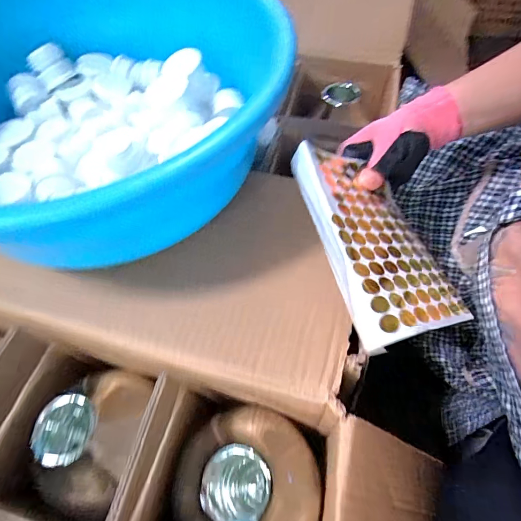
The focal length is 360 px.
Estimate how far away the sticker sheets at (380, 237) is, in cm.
28.0
